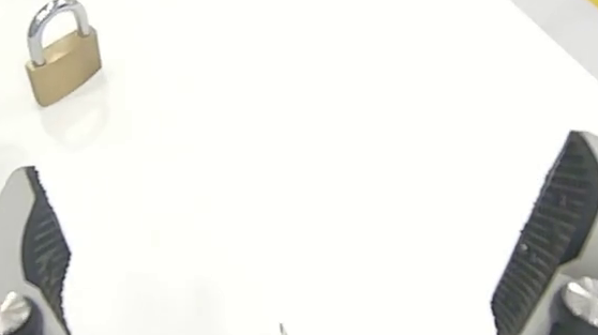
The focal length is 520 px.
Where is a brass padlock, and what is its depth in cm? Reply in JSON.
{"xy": [70, 61], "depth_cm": 29.3}
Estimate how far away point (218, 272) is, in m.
0.260
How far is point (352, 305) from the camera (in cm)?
26.2
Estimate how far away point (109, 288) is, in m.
0.246
